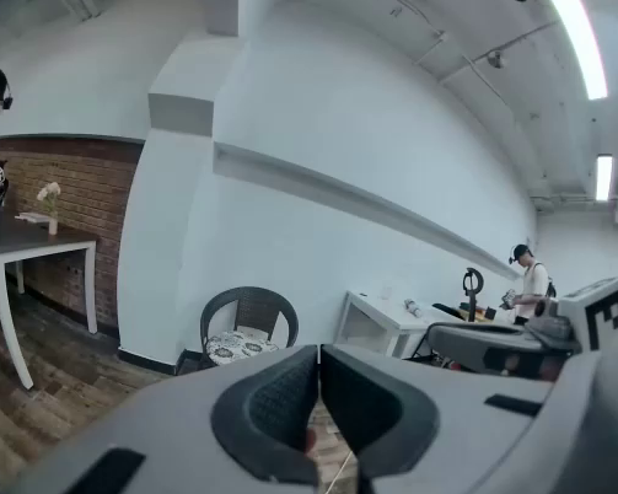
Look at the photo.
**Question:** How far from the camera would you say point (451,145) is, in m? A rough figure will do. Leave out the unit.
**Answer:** 1.41

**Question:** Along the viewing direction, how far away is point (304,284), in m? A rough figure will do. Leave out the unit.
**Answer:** 1.29

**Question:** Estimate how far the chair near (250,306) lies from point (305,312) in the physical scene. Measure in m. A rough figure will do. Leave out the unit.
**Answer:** 0.41

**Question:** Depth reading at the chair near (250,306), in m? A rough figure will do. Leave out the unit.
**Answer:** 1.13

